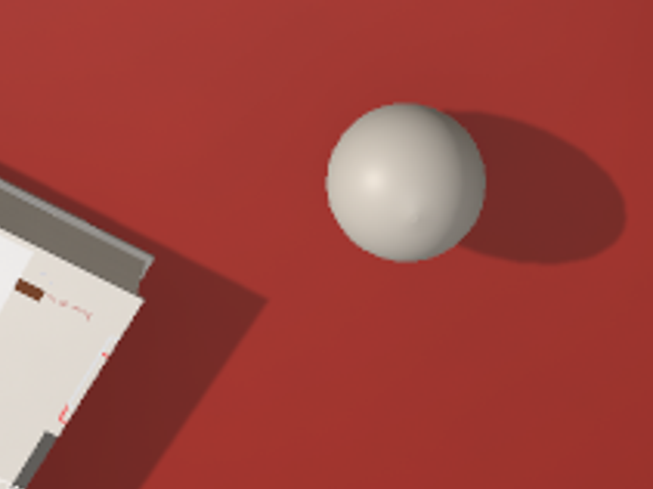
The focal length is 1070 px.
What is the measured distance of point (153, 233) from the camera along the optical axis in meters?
0.268

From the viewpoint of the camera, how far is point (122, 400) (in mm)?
291

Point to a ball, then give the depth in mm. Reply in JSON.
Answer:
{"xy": [406, 181], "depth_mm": 225}

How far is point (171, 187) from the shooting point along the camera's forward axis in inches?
10.31

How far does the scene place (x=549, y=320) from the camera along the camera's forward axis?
0.283m

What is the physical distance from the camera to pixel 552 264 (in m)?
0.275

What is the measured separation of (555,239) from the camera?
271 millimetres

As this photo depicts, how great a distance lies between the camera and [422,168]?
22.5cm
